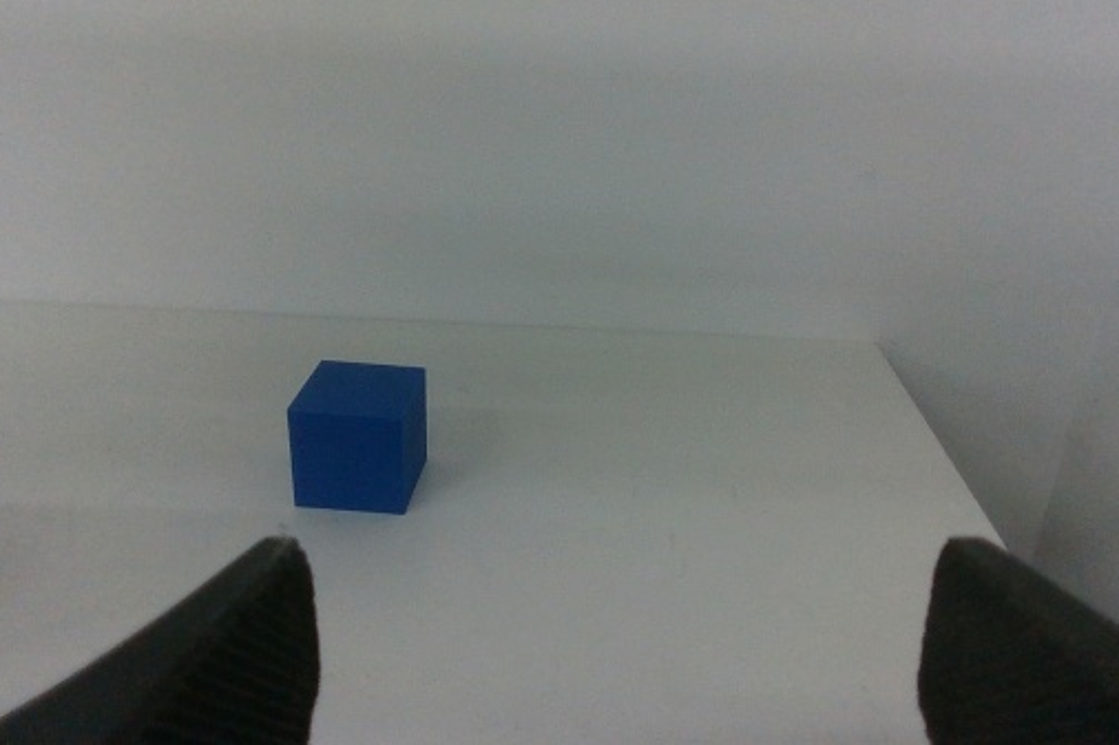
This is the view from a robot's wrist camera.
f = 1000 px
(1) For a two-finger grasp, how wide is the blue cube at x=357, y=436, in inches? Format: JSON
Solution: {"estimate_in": 2.5}
